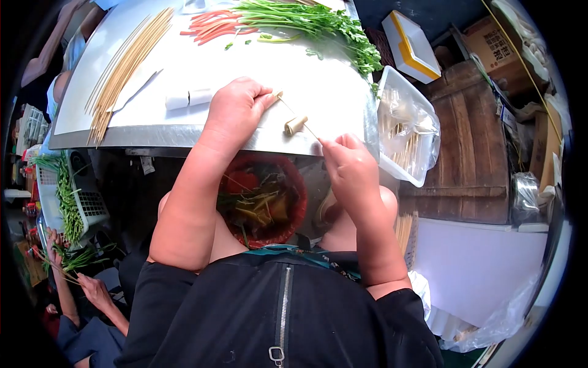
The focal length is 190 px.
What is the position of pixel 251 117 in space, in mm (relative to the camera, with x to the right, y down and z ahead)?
(-51, -76, 225)

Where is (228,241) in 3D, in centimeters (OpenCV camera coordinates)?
(-12.8, 12.8, 35.2)

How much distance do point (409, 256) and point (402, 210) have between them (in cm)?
30.8

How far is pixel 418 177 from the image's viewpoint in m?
0.51

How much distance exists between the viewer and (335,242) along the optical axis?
17.57 inches

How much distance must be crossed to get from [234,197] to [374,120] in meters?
0.41

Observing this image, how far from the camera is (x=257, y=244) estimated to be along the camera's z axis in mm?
504

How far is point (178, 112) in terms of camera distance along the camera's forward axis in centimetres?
25.6

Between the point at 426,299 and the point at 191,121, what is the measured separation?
0.99 metres

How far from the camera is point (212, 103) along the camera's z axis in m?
0.21

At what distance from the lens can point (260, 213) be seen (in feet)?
1.86

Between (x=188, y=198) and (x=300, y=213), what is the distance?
0.38 m

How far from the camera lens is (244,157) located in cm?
52.6

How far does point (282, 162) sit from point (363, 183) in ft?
1.12

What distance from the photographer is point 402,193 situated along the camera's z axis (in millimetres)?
920

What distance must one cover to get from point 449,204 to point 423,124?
49.3cm

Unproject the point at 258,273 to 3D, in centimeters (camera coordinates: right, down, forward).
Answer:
(-4.8, 13.9, 24.8)

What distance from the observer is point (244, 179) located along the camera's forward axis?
50.4cm
